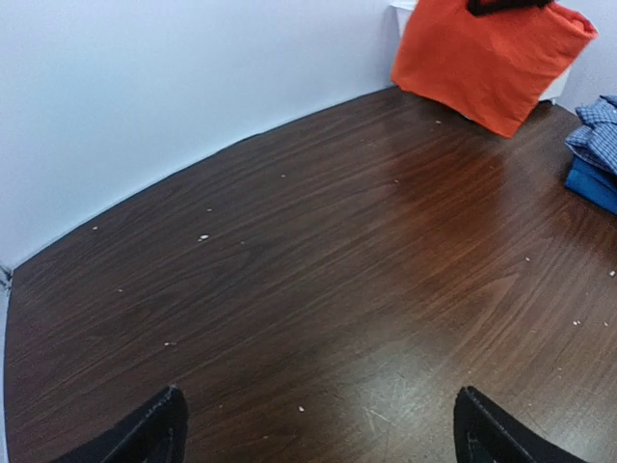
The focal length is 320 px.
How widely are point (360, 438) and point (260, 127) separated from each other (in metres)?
0.494

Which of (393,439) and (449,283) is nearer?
(393,439)

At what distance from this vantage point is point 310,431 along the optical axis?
232 millimetres

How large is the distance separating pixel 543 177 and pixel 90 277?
654 mm

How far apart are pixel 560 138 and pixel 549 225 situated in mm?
248

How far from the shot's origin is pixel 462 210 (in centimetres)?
36.5

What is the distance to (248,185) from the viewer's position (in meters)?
0.438

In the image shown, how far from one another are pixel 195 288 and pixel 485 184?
0.383 meters

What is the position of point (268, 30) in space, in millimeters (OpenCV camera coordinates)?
(-78, -341, 445)

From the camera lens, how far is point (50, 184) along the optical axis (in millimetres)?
398

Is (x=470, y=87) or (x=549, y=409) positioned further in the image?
(x=470, y=87)

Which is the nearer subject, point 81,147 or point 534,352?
point 534,352

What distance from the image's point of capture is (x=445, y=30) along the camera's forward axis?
0.297 meters

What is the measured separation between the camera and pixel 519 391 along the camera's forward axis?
0.738ft

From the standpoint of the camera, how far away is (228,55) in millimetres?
442

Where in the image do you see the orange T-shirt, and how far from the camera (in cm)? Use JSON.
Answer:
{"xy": [483, 63], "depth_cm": 29.9}

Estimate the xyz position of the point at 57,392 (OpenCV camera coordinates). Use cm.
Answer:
(-29.5, 17.1, 26.0)

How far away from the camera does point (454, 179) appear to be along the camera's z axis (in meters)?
0.401
